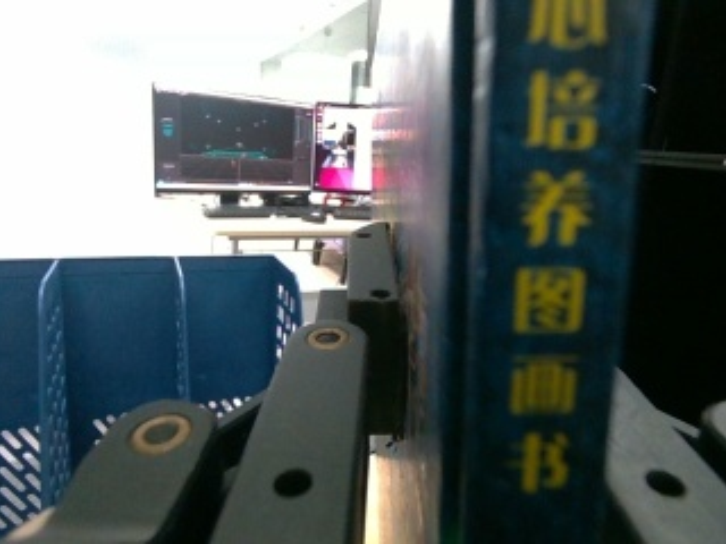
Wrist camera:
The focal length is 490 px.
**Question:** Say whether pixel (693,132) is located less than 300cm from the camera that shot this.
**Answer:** yep

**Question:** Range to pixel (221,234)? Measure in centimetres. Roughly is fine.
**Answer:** 147cm

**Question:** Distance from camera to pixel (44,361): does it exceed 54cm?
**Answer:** nope

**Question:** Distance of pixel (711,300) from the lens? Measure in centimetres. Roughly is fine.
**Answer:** 134cm

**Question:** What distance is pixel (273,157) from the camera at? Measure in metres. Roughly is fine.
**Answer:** 1.90m

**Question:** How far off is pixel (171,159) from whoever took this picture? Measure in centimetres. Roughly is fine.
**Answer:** 167cm

